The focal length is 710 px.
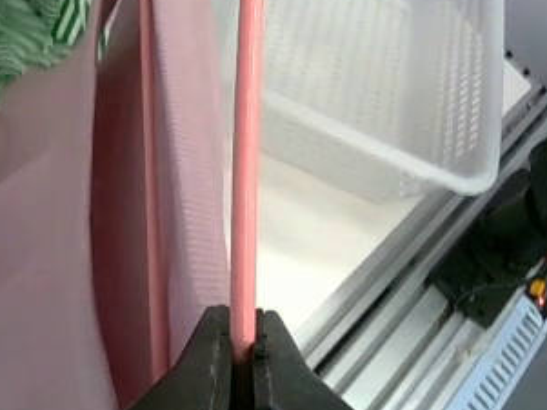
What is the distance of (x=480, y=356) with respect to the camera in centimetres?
60.6

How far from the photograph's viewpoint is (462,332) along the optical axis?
0.61 meters

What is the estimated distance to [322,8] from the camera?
0.73m

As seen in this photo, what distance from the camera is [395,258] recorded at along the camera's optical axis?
2.041 ft

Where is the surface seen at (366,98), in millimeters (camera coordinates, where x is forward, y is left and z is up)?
(692, -89, 102)

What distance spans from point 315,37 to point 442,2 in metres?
0.16

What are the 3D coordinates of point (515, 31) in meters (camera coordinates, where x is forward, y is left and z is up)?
(0.888, -0.299, 0.214)

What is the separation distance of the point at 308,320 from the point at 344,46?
0.30 metres

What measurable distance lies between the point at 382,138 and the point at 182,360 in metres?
0.59

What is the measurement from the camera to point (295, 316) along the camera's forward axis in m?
0.55

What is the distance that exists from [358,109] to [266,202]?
154 millimetres

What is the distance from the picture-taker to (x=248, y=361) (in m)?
0.11

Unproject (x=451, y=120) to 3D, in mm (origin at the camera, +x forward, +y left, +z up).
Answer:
(650, -161, 76)

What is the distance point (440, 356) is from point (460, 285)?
0.228 feet

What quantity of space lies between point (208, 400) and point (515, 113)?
2.546 feet

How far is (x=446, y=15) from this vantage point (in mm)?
750

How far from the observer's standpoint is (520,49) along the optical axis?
894 millimetres

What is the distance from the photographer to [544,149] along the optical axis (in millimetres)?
597
